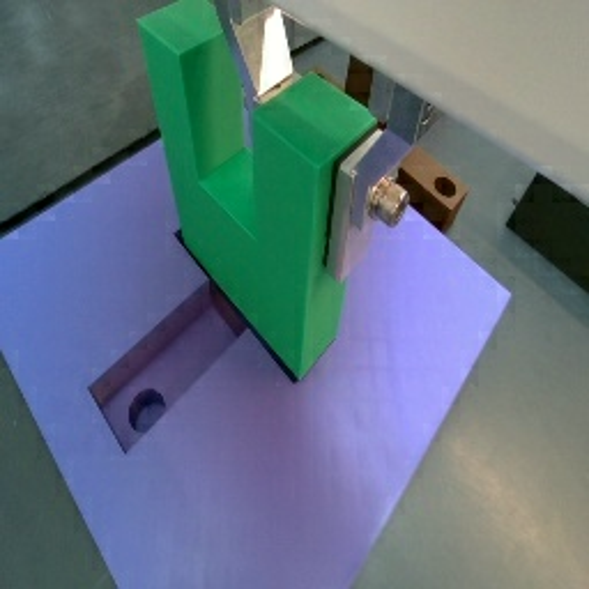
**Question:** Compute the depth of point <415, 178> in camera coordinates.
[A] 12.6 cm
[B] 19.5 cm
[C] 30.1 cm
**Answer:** [C] 30.1 cm

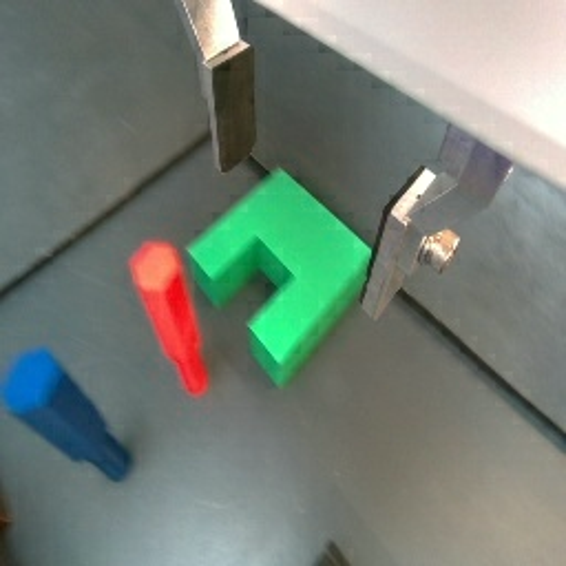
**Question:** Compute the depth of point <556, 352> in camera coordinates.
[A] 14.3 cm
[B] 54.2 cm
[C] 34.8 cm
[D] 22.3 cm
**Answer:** [D] 22.3 cm

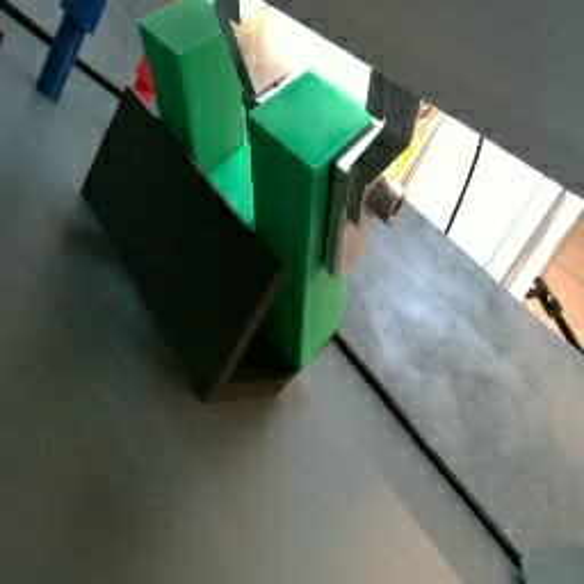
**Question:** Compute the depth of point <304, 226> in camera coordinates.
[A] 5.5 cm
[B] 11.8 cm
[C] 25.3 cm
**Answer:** [B] 11.8 cm

